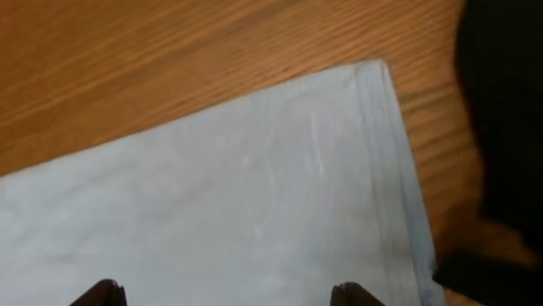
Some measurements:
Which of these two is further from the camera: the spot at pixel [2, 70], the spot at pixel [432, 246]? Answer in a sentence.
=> Depth comparison of the spot at pixel [2, 70] and the spot at pixel [432, 246]: the farther is the spot at pixel [2, 70].
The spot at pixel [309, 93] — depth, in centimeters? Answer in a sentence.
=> The camera is separated from the spot at pixel [309, 93] by 27.8 centimeters.
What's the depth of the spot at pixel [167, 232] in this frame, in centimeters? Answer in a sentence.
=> Measured from the camera, the spot at pixel [167, 232] is 29.1 centimeters away.
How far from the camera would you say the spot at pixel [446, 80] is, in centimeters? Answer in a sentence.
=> The estimated depth of the spot at pixel [446, 80] from the camera is 26.7 centimeters.
